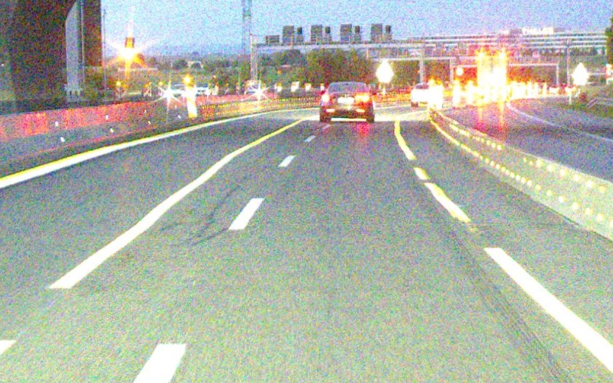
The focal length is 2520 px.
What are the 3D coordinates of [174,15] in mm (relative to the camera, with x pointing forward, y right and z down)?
(40158, -2099, -2795)

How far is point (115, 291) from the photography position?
18209 millimetres

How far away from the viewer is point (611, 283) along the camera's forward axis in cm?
1922

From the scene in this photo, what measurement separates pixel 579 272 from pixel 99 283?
403 cm

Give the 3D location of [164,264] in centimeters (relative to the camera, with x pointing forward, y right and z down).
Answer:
(2070, -116, 59)

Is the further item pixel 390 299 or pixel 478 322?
pixel 390 299

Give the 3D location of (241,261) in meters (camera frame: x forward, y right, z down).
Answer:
(21.45, -0.56, 0.58)

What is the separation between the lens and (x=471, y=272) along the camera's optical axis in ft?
65.9

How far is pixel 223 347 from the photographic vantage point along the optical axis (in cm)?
1461

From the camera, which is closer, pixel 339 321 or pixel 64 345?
pixel 64 345

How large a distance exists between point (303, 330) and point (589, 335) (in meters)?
1.76

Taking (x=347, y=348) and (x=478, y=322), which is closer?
(x=347, y=348)

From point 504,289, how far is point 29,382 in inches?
259

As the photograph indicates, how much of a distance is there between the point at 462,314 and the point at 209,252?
6.07 metres

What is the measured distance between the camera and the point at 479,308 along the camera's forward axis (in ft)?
56.2

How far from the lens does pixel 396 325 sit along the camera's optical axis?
15896 mm

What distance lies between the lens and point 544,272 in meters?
20.2

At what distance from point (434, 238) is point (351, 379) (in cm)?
1162

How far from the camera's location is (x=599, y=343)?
14914 millimetres

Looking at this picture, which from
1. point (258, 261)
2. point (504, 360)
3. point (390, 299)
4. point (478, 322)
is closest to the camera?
point (504, 360)

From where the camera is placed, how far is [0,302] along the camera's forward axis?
57.1 feet

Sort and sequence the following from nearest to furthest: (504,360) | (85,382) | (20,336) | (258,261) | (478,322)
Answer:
(85,382) < (504,360) < (20,336) < (478,322) < (258,261)

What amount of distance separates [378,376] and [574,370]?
1072mm
